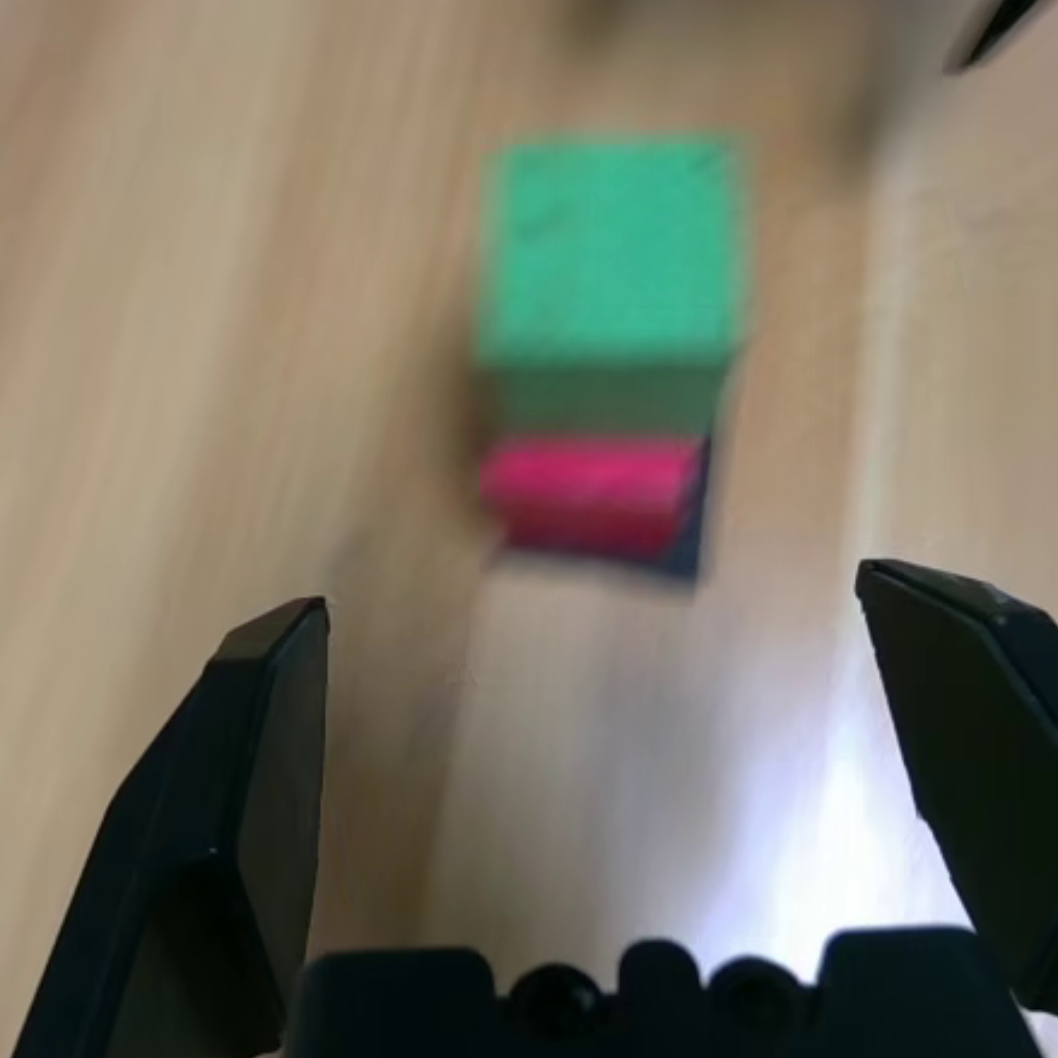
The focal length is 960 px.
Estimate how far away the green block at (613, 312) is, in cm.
16.4
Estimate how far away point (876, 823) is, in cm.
20.1
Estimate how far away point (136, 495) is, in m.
0.233
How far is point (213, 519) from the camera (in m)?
0.231
